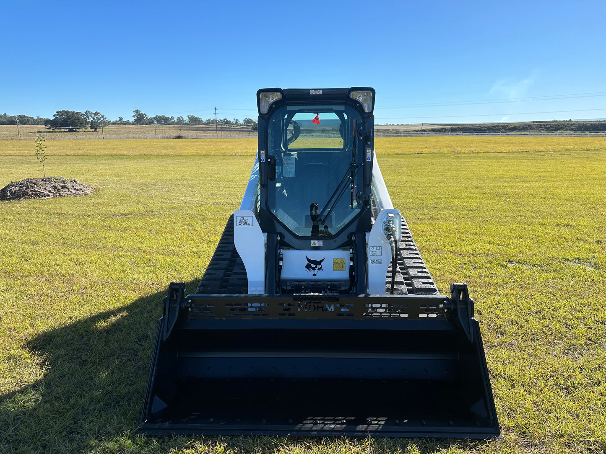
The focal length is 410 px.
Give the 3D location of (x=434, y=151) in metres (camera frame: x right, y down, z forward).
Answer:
(11.20, -6.42, 35.00)

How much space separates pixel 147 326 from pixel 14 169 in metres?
23.0

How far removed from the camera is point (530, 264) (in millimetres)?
6973

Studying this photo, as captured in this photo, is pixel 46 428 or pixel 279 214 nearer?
pixel 46 428

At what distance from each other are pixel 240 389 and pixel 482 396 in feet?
6.47

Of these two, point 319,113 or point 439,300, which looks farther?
point 319,113

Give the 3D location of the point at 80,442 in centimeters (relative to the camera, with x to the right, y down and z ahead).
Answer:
(-173, 168, 320)

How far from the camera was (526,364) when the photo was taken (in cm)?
417

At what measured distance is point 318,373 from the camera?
364cm

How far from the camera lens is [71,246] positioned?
8.16 meters

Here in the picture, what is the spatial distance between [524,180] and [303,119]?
15.1 metres

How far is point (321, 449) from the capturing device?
10.2ft

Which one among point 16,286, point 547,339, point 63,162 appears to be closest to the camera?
point 547,339

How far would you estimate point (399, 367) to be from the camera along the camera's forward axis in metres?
3.61

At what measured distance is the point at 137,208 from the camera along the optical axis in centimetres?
1191

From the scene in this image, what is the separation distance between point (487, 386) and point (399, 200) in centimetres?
1010

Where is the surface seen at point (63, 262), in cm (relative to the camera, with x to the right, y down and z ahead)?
(-417, 63, 716)

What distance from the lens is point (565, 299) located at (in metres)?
5.62

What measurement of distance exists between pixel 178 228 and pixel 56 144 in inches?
2022

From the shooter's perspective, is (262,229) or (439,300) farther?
(262,229)

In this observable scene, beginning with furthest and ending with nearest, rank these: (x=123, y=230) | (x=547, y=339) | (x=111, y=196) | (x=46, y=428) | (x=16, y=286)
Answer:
(x=111, y=196)
(x=123, y=230)
(x=16, y=286)
(x=547, y=339)
(x=46, y=428)

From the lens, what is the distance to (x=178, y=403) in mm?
3371

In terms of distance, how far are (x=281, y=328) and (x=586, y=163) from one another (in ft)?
86.8
